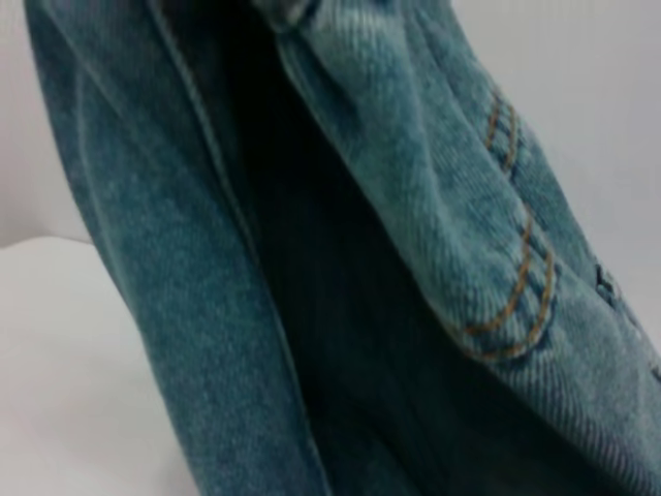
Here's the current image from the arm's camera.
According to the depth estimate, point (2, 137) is 653 millimetres from the camera.
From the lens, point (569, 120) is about 348 millimetres away.
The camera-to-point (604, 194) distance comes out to 355 millimetres.
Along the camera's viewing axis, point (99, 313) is 533 millimetres out.
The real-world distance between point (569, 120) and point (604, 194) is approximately 47 millimetres.
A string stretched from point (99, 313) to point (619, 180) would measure 412 millimetres.
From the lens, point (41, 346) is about 489 millimetres away.
